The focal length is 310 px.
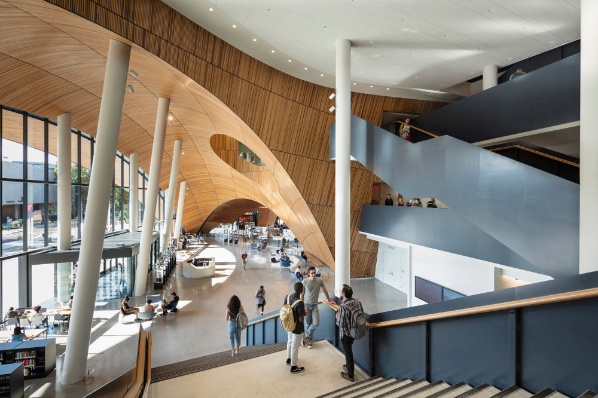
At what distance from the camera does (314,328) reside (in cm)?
523

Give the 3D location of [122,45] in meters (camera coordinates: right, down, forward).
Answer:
(-4.07, -3.55, 7.26)

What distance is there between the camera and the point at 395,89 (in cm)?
1252

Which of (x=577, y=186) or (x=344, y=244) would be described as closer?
(x=577, y=186)

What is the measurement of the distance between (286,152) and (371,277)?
749cm

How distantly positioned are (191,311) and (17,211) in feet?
21.1

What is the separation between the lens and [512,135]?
29.5 feet

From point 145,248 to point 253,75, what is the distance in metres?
7.60

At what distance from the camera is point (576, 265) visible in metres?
4.75

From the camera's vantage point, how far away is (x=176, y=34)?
26.0 feet

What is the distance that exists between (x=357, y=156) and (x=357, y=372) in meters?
6.83

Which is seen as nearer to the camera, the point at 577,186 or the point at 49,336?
the point at 577,186

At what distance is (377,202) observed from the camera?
14.8m

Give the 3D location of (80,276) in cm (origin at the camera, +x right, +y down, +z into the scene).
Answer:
(-439, 157, 630)

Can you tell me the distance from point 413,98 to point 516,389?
13.2 meters

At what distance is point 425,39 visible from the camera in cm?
817

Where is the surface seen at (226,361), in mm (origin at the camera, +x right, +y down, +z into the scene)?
(-1151, 2583, 4977)

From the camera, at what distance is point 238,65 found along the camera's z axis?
979cm

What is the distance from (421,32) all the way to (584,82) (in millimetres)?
4679

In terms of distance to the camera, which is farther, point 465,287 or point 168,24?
point 465,287

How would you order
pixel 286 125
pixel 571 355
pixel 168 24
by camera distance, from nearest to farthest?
1. pixel 571 355
2. pixel 168 24
3. pixel 286 125

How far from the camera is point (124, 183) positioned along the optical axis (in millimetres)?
19312

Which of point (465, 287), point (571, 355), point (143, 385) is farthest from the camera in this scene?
point (465, 287)
